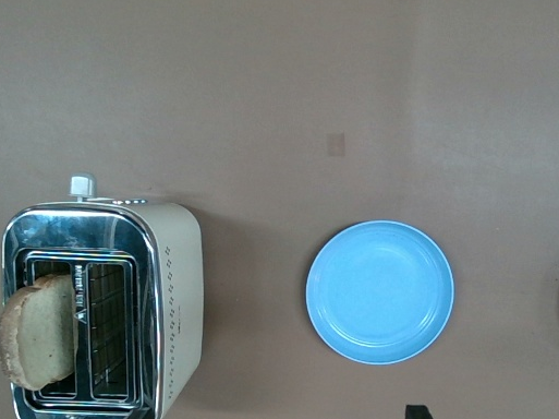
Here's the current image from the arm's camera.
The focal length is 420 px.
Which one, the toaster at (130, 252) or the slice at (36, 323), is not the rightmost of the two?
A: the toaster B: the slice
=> B
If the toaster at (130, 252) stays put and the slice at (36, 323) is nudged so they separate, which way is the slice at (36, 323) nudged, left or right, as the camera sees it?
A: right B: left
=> B
